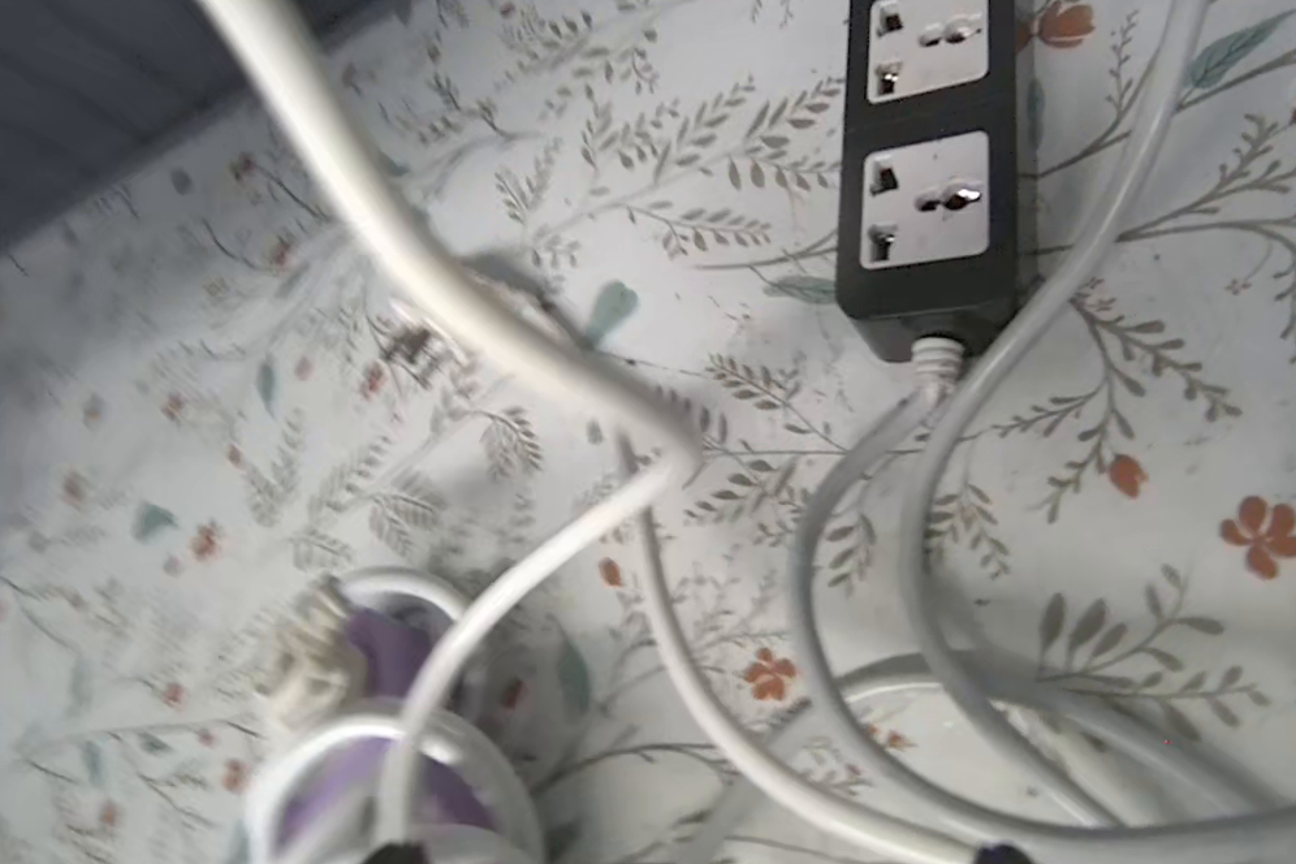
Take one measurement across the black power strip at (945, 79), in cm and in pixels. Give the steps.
Physical span ≈ 4.9 cm
Edges: (847, 79), (1020, 79)
Apparent span = 1020 - 847 = 173 px
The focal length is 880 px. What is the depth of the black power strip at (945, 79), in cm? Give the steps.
Distance from the camera = focal length × physical span / apparent span = 880 × 4.9 / 173 = 24.9 cm
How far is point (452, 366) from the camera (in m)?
0.347
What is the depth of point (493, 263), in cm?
35.4
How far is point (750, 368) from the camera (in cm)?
28.1
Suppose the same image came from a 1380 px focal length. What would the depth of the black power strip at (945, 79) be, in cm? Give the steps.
Distance from the camera = focal length × physical span / apparent span = 1380 × 4.9 / 173 = 39.1 cm
